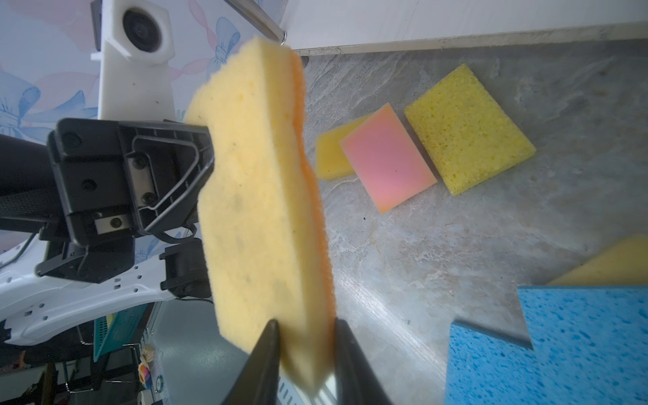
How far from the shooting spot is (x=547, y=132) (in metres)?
0.217

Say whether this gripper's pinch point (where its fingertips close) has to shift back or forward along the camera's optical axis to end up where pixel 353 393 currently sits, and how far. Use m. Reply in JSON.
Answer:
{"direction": "back", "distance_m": 0.035}

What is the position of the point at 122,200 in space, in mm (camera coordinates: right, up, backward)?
(-113, 1, -139)

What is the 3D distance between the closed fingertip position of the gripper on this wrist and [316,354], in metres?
0.016

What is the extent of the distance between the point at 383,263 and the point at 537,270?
0.144m

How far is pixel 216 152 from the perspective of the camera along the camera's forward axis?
0.104 metres

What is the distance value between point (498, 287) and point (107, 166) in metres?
0.333

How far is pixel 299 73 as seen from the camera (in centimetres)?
7.9

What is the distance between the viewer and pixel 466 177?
0.787 ft

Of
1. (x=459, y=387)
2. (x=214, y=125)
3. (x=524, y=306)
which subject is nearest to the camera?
(x=214, y=125)

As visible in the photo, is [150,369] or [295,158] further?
[150,369]

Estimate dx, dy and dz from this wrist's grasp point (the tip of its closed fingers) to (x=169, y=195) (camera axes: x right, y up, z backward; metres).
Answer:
(-0.075, 0.054, -0.032)

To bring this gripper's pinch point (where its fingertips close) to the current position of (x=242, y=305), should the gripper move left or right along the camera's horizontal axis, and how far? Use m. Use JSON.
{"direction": "left", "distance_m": 0.029}

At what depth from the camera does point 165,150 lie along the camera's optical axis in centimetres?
14.3

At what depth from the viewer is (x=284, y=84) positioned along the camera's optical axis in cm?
7.7

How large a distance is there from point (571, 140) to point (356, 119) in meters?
0.217

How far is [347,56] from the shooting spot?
1.289 feet

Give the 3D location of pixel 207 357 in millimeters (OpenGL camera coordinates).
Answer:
(-226, -328, -514)

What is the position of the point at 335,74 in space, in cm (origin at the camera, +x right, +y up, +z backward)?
(5.1, 21.4, -40.5)

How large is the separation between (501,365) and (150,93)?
0.354 m

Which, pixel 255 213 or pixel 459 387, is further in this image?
pixel 459 387

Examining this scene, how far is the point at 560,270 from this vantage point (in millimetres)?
197

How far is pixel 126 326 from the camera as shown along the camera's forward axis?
0.850m

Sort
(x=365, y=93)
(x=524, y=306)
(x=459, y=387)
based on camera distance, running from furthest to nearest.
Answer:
(x=365, y=93) > (x=459, y=387) > (x=524, y=306)

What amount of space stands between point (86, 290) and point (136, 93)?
33.2cm

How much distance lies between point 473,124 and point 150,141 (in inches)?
11.69

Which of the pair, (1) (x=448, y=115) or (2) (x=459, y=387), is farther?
(1) (x=448, y=115)
